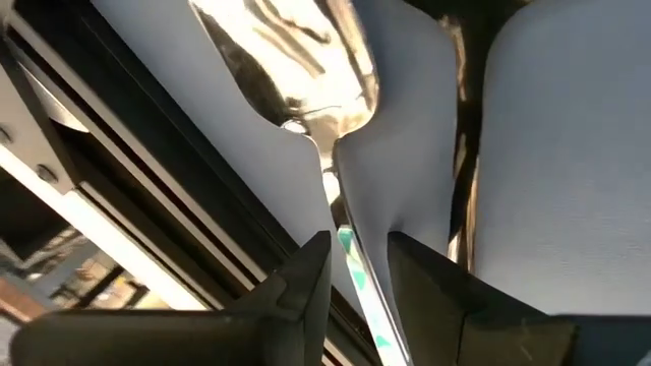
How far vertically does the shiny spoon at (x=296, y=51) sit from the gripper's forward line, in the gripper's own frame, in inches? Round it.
Up: 2 inches
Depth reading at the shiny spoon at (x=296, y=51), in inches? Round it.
3 inches
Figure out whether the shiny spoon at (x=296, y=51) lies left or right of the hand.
Left
